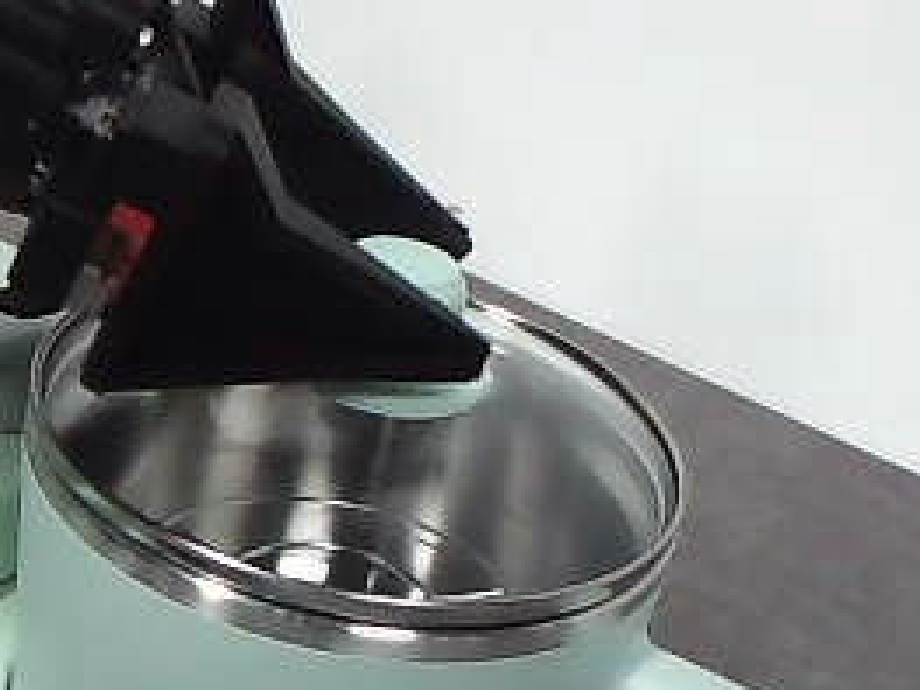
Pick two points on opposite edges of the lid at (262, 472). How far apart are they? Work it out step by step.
True size ≈ 15.1 cm
Endpoints: (36, 472), (680, 472)
Apparent size = 680 - 36 = 644 px
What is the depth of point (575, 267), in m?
0.811
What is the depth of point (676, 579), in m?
0.627
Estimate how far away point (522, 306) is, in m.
0.817
